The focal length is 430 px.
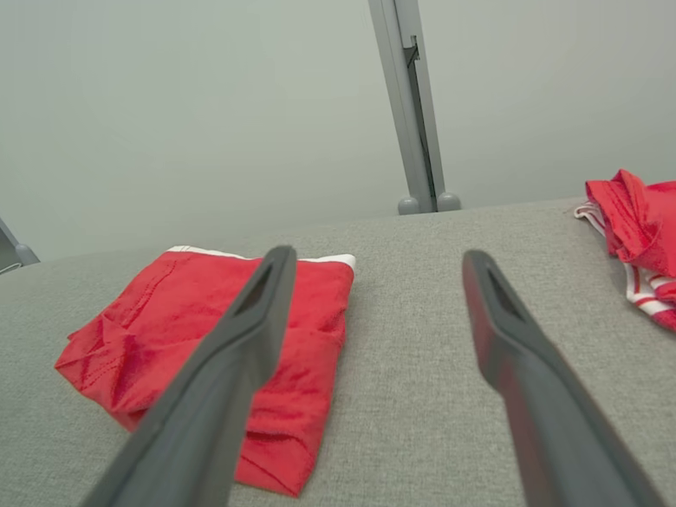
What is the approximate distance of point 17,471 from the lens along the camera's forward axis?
29.3 cm

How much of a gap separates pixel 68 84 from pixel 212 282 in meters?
0.706

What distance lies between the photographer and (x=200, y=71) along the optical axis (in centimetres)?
70.8

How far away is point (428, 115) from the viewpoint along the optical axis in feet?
2.126

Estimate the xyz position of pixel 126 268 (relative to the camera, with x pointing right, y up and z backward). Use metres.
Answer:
(-0.247, -0.016, -0.524)

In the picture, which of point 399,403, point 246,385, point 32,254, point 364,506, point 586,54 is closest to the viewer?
point 246,385

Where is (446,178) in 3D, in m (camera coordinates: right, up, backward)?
(0.184, 0.128, -0.699)

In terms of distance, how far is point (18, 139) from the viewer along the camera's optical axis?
90.4cm

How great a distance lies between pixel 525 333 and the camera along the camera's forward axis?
7.7 centimetres

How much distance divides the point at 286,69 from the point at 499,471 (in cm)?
63.1

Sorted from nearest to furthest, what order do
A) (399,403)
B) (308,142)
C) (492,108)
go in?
(399,403) < (492,108) < (308,142)

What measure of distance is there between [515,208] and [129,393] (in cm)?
35.6

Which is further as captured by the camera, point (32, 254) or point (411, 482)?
point (32, 254)

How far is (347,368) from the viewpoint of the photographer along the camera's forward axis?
0.278 metres

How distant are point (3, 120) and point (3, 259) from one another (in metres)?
1.188

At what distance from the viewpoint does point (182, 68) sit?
2.340 ft

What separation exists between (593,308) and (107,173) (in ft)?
2.977

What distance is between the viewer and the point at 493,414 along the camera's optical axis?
0.731ft

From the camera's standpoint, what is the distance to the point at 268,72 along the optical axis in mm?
675

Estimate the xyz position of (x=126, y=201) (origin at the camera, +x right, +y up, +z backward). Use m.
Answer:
(-0.437, 0.110, -0.922)

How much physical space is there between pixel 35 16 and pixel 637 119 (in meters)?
0.979

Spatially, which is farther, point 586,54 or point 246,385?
point 586,54

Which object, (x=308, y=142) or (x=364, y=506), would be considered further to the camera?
(x=308, y=142)
